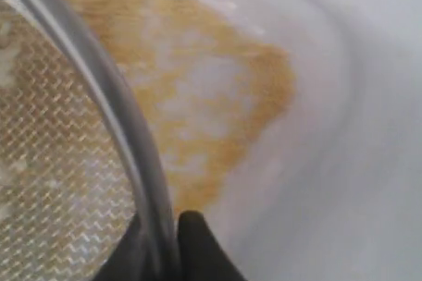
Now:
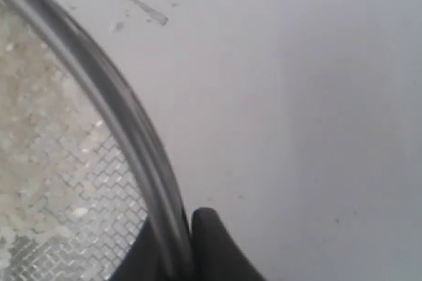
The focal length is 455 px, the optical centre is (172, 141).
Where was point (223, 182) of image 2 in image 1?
out of view
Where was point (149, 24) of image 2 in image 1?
out of view
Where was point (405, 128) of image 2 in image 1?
out of view
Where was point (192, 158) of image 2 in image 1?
out of view
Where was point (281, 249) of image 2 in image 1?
out of view
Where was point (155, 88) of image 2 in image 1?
out of view
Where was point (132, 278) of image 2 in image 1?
on the gripper
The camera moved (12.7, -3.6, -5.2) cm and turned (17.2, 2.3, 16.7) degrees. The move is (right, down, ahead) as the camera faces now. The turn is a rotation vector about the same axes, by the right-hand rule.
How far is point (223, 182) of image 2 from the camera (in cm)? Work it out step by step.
In image 1: out of view, so can't triangulate
Estimated depth ≈ 20.6 cm
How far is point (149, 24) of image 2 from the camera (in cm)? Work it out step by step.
In image 1: out of view, so can't triangulate
Estimated depth ≈ 21.0 cm
